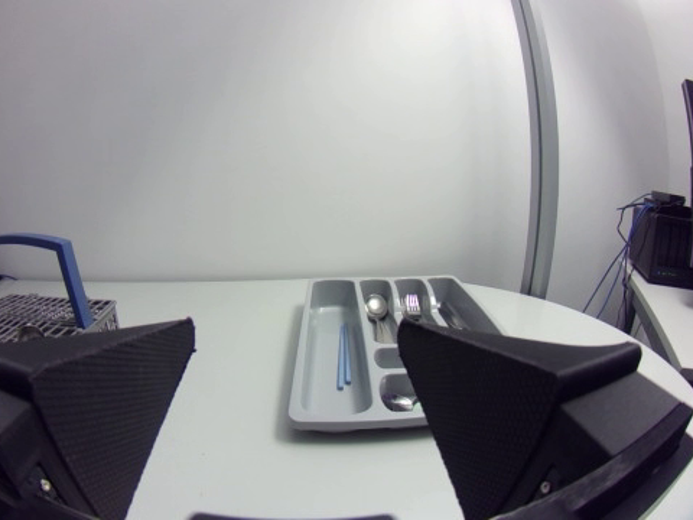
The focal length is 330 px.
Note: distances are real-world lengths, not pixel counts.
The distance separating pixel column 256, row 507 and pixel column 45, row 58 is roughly 1.164 metres.
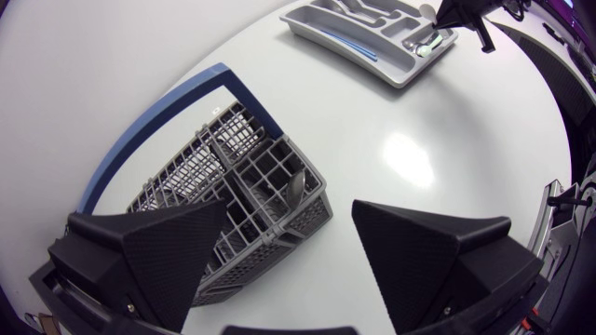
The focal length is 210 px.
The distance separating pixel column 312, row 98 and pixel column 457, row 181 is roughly 0.277 metres.
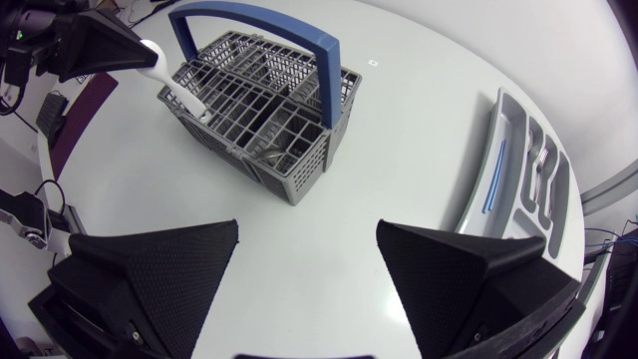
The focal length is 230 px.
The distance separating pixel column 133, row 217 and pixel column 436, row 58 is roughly 0.697 metres.
